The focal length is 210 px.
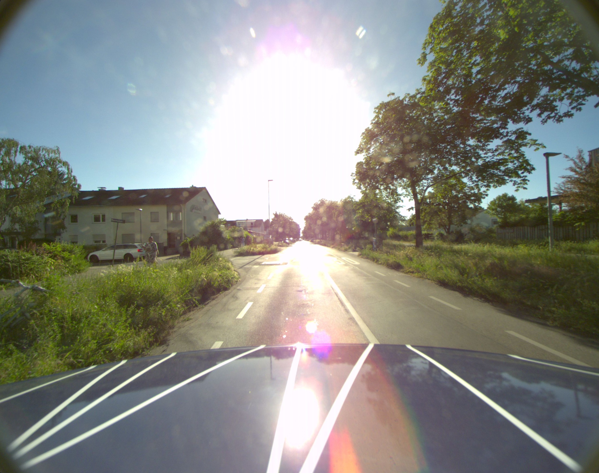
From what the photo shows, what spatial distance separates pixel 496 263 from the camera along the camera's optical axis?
768 cm

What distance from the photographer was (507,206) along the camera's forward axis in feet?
199

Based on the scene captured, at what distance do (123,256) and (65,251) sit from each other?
21.5ft

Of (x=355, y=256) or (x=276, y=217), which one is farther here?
(x=276, y=217)

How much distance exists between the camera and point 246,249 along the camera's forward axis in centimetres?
2014

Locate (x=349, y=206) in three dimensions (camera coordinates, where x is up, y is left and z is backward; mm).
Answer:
(4552, -6941, -29958)

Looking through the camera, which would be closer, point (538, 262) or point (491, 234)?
point (538, 262)

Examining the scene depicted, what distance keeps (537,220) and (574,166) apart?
364 cm

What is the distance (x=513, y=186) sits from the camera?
36.7 feet

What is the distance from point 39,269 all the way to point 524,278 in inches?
612

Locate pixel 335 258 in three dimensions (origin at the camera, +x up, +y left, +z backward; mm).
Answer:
(-1476, -2669, -15899)

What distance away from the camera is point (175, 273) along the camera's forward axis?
7203 mm

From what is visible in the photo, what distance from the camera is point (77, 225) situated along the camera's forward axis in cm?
2737

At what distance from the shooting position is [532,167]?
34.2 feet

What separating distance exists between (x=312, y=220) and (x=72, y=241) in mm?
49577

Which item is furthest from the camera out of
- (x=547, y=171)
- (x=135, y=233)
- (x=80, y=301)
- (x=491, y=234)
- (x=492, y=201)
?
(x=492, y=201)

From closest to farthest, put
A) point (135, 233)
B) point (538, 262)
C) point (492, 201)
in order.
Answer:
1. point (538, 262)
2. point (135, 233)
3. point (492, 201)

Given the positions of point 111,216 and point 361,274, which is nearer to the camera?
point 361,274

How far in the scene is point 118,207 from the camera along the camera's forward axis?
27088 millimetres

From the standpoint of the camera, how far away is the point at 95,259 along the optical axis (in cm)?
1658

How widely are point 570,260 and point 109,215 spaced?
3916cm

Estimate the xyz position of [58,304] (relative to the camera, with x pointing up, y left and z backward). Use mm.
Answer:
(-865, 3164, -2751)

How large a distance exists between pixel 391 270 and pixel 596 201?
12864mm
